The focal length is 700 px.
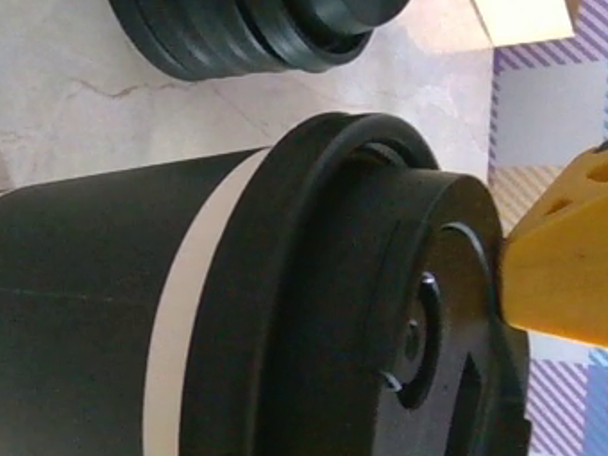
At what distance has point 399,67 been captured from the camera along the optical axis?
42.8 cm

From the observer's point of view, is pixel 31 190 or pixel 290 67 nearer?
pixel 31 190

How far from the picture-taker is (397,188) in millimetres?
97

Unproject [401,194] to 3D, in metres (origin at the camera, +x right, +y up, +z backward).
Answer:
(0.012, 0.004, -0.096)

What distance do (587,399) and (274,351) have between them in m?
0.636

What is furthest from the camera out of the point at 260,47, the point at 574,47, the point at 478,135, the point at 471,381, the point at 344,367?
the point at 574,47

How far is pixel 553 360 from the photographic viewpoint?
2.178ft

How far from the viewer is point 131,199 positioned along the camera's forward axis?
110mm

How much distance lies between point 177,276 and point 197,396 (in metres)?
0.017

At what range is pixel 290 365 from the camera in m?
0.085

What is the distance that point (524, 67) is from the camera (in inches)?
27.03

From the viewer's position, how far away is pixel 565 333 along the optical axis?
0.131m

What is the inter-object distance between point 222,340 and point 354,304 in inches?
0.65

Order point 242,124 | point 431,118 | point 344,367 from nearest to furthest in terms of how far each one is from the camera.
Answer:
point 344,367
point 242,124
point 431,118

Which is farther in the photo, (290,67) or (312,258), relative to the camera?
(290,67)

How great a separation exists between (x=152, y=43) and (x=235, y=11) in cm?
3.5

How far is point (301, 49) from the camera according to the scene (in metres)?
0.208

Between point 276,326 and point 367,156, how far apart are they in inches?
1.37

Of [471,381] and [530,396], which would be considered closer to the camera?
[471,381]

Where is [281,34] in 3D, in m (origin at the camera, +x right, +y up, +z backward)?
(-0.007, 0.053, -0.203)

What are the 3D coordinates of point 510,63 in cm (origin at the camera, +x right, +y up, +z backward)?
(18.5, 14.8, -69.2)

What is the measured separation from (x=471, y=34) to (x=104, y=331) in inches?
20.08

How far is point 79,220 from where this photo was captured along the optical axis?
0.364ft
